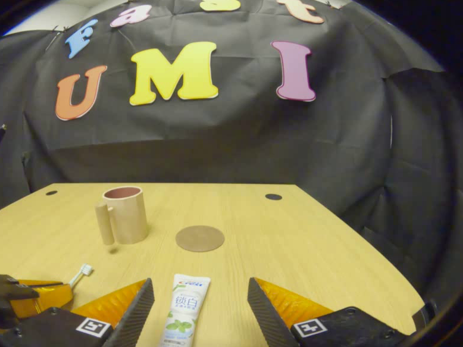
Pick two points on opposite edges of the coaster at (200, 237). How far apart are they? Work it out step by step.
True size ≈ 8.8 cm
Opposite edges: (175, 238), (224, 238)
Size in the image = 224 − 175 = 49 px
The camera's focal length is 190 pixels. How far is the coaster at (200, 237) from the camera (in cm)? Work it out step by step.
Distance = focal length × true size / size in the image = 190 × 8.8 / 49 = 34.1 cm
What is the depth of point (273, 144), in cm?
61.5
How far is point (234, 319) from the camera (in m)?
0.169
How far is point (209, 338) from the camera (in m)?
0.144
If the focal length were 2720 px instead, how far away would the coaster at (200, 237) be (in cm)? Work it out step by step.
Distance = focal length × true size / size in the image = 2720 × 8.8 / 49 = 488.5 cm
